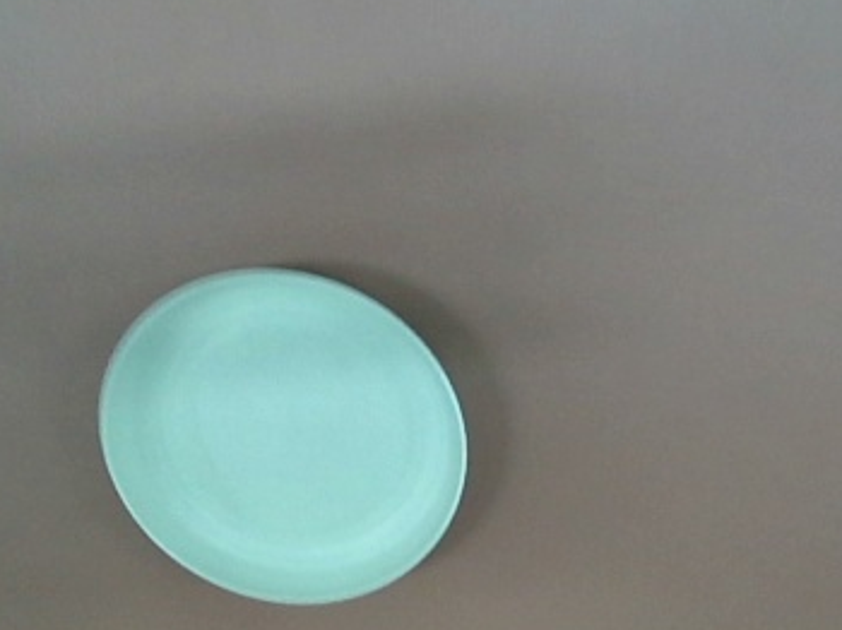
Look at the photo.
> the pale green plate at column 282, row 436 how wide
I need it in inches. Round it.
roughly 9 in
> Report the depth value at the pale green plate at column 282, row 436. I need it in inches. Round it.
roughly 23 in
